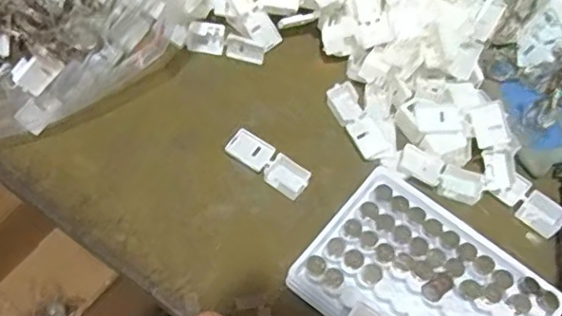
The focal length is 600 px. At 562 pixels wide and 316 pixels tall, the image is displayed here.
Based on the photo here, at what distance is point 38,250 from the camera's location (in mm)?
1023

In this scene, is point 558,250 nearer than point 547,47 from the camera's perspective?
Yes

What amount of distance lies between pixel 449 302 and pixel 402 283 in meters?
0.027

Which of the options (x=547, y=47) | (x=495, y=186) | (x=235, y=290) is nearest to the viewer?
(x=235, y=290)

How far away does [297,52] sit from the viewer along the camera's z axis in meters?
0.428

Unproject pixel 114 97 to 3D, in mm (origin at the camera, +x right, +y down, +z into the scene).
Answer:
(-111, -40, 394)

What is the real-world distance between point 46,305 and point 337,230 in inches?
27.55

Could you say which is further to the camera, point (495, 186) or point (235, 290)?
point (495, 186)

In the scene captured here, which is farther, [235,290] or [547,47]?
[547,47]

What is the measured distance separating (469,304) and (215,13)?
0.252 m

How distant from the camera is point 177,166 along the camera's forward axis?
37.5 cm

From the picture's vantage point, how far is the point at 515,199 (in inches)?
15.06

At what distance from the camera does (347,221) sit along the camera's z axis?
35.0 cm

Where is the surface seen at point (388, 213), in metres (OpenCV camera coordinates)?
(0.063, 0.033, 0.354)

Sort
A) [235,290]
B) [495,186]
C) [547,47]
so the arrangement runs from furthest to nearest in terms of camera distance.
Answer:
[547,47], [495,186], [235,290]

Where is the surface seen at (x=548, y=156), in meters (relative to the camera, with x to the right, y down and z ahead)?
(0.173, -0.001, 0.402)

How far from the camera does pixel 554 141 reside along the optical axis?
15.92 inches

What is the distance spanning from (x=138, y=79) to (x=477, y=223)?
0.789 feet

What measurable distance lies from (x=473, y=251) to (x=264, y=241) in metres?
0.120

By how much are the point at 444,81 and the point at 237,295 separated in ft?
0.678

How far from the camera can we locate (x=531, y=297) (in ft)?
1.116

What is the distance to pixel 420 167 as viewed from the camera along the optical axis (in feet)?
1.261

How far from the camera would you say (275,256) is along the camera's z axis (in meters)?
0.351
